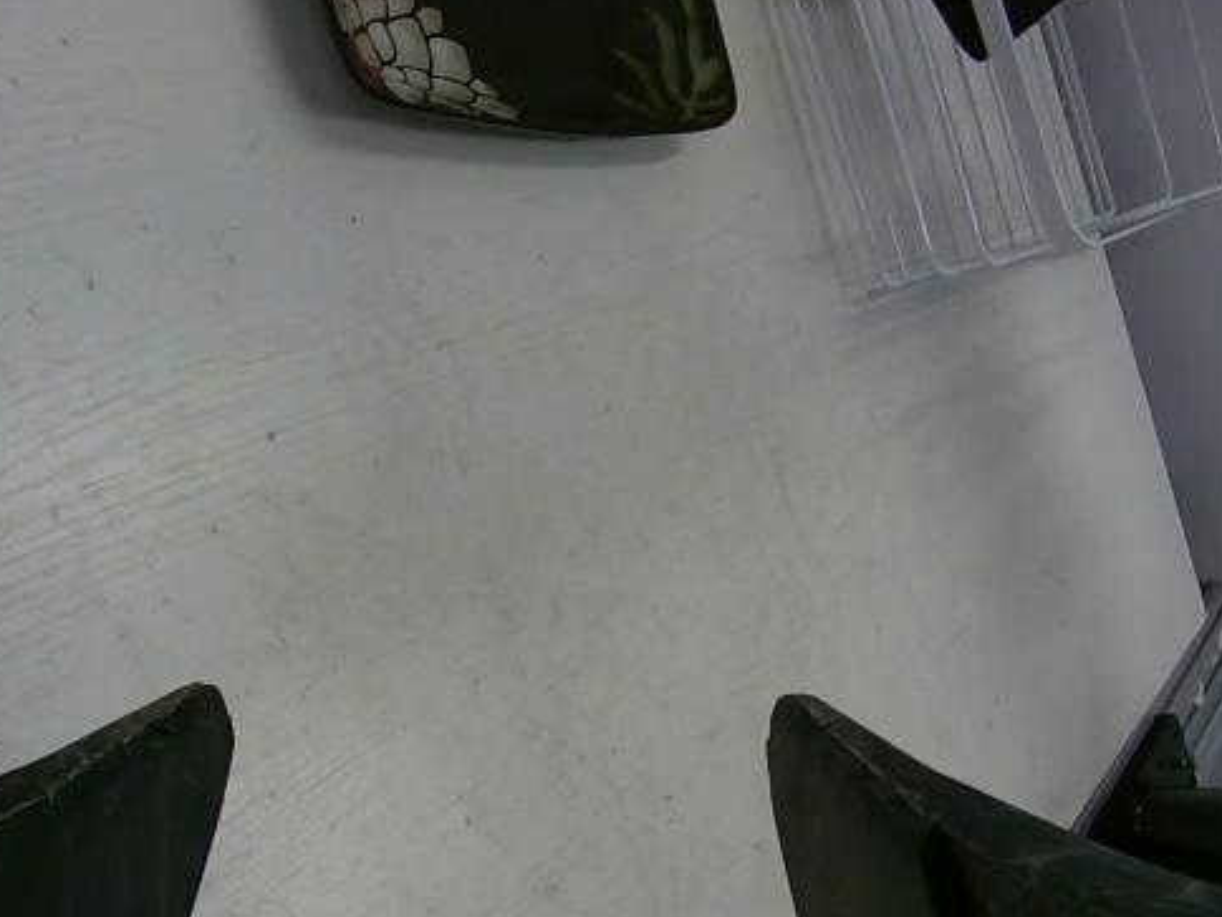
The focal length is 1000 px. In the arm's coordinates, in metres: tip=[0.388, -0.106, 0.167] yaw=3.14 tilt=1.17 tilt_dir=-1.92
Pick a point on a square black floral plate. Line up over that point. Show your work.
Square black floral plate: at (589, 61)
Going straight down, the gripper lands at: (155, 736)
Gap right in the picture ≈ 0.143 m
Gap up in the picture ≈ 0.261 m
Picture right, in the arm's axes = (cos(yaw), sin(yaw)) = (cos(3.14), sin(3.14)) = (-1.000, 0.002)
Picture up, in the arm's axes = (-sin(yaw), cos(yaw)) = (-0.002, -1.000)
Move = gap right * picture right + gap up * picture up = 0.143 * (-1.000, 0.002) + 0.261 * (-0.002, -1.000) = (-0.144, -0.261) m
Goal = tip + move = (0.388, -0.106) + (-0.144, -0.261) = (0.244, -0.367) m
Length of the move = sqrt((-0.144)^2 + (-0.261)^2) = 0.298 m
Already lined up (within 0.02 m)? 0.298 >= 0.02, so no
